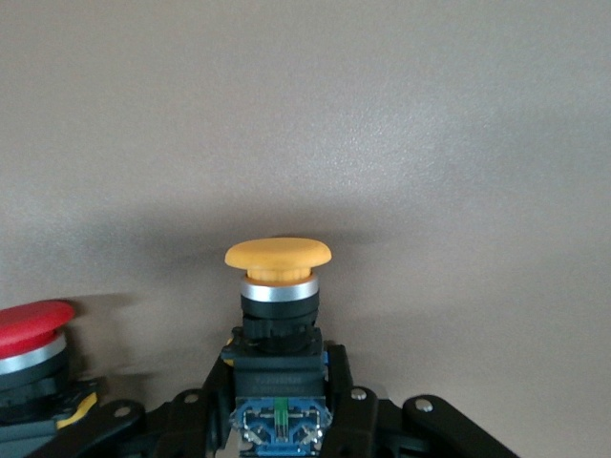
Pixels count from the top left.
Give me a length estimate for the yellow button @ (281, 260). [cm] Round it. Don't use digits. four centimetres
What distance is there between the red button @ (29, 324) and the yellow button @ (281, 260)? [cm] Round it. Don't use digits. ten centimetres
